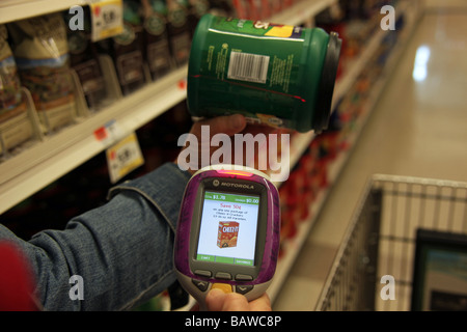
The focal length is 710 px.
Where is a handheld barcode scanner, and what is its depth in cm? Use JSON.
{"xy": [227, 232], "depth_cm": 72.8}
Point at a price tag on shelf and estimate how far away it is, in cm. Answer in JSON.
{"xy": [124, 158], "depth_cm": 107.5}
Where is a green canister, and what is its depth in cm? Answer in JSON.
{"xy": [263, 73], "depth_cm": 78.9}
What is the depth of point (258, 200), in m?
0.734
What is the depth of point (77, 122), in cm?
103.7
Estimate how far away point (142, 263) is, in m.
0.774
